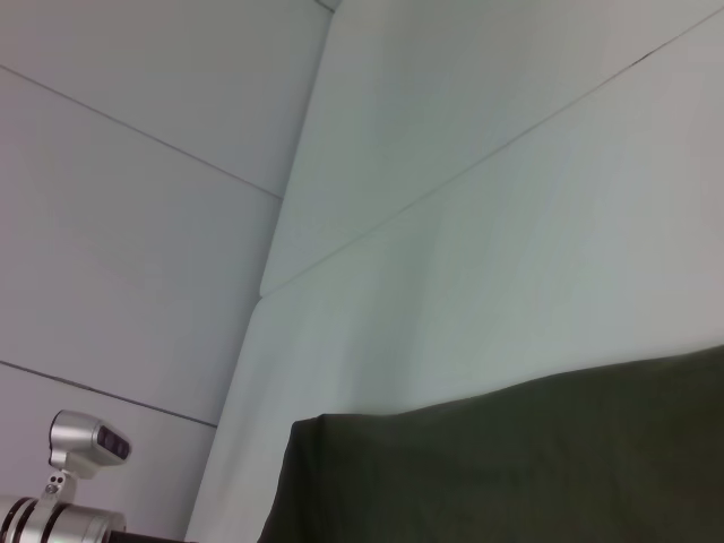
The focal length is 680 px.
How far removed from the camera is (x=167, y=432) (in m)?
1.017

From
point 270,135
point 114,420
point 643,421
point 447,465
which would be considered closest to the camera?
point 643,421

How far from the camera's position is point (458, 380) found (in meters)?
0.541

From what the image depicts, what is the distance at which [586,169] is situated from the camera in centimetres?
50.4

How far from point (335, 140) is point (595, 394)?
0.737 metres

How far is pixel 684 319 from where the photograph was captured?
0.382 meters

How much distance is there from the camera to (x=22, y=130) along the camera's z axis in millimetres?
1017

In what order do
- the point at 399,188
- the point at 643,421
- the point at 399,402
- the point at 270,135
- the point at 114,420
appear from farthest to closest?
the point at 270,135, the point at 114,420, the point at 399,188, the point at 399,402, the point at 643,421

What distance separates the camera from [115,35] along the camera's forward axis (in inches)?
44.27

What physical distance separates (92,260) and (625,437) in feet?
2.821

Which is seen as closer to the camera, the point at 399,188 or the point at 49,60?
the point at 399,188

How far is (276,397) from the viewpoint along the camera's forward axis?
2.848 ft

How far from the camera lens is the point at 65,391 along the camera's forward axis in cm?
96.2

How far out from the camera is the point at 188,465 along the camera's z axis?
1020 millimetres

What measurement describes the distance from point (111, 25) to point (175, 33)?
0.105m

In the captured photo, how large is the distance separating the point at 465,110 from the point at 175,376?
0.607m

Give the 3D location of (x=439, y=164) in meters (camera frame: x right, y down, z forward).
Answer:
(0.074, -0.114, 0.712)

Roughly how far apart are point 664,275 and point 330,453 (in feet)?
1.096

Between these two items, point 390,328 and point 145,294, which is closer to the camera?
point 390,328

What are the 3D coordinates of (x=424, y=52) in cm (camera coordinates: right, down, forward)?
(7.1, -27.9, 86.7)

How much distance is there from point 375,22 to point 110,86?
43.3 cm

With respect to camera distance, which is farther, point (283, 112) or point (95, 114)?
point (283, 112)

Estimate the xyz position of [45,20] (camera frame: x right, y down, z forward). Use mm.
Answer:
(-501, -392, 1072)
